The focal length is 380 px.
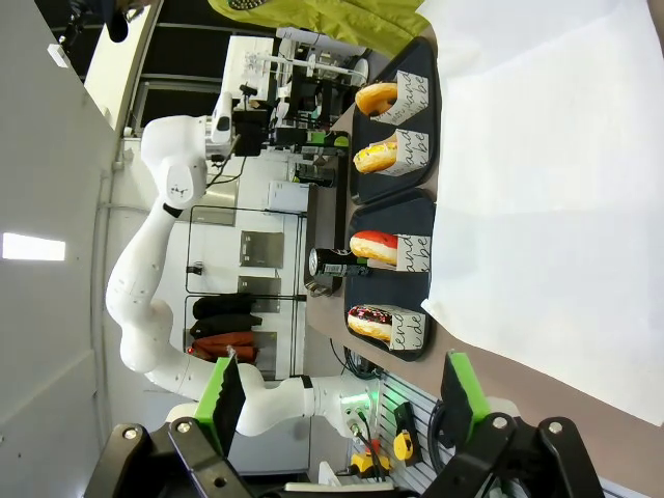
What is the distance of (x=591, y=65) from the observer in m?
0.230

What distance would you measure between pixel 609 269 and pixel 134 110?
357.2cm

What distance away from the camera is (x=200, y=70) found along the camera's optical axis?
9.967 ft

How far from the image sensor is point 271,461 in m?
3.018

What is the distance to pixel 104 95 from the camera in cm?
260.6

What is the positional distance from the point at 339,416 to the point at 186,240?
2.558 meters

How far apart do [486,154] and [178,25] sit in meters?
3.693

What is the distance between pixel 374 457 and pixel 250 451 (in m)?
2.685

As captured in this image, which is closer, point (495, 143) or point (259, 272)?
point (495, 143)

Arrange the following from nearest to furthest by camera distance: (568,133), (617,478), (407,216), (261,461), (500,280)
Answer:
(617,478) → (568,133) → (500,280) → (407,216) → (261,461)

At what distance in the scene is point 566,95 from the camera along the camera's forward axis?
0.265 meters

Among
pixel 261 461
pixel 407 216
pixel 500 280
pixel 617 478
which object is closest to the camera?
pixel 617 478

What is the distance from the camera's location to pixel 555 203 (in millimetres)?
288

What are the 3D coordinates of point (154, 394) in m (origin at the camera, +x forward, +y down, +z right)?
(2.963, 1.180, -1.518)

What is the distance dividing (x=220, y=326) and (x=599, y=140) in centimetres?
303.1

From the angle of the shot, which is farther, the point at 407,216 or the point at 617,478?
the point at 407,216

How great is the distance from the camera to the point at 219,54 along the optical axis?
3.064 m

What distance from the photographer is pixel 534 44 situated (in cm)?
29.0

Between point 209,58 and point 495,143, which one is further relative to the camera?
point 209,58

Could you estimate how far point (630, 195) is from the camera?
209mm

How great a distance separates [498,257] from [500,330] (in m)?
0.075

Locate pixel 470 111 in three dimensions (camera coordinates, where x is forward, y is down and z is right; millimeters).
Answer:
(403, -177, 171)

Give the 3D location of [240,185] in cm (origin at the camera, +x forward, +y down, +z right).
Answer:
(310.6, -64.0, -72.9)
